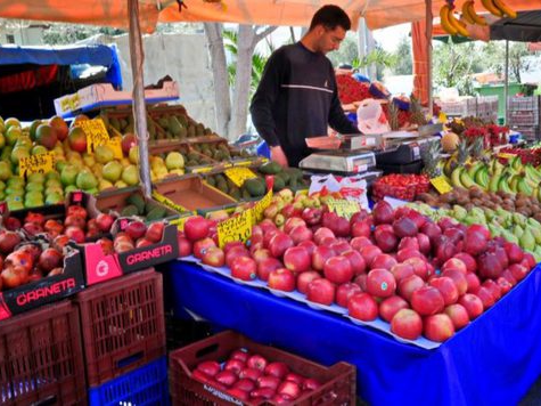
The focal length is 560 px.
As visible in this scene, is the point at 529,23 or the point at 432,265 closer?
the point at 432,265

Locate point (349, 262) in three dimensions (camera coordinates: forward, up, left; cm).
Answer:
(237, -25, -33)

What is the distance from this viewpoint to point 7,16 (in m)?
4.30

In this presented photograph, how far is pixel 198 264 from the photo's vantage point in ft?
9.16

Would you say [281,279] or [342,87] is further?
[342,87]

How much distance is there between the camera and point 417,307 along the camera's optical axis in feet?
6.91

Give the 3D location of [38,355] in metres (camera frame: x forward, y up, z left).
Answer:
(2.16, -0.59, 0.91)

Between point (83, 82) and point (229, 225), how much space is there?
331 inches

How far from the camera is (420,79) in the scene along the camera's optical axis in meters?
8.60

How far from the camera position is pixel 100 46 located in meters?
10.2

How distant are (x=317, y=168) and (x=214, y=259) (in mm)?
1758

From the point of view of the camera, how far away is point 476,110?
12.7 meters

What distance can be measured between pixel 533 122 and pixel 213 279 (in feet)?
34.9

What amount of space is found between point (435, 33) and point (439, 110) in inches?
96.6

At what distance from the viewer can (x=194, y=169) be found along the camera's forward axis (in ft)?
13.0

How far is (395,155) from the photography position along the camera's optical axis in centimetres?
440

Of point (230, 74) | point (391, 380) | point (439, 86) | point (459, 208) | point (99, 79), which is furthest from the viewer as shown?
point (439, 86)

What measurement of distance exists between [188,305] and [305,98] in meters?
2.52

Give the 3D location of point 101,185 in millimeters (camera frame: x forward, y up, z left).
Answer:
(3620, 115, 1097)

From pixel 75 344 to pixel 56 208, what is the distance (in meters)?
1.12

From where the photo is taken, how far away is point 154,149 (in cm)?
411

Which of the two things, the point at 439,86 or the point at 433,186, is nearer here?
the point at 433,186

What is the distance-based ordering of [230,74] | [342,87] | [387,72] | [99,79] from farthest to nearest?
[387,72], [230,74], [99,79], [342,87]
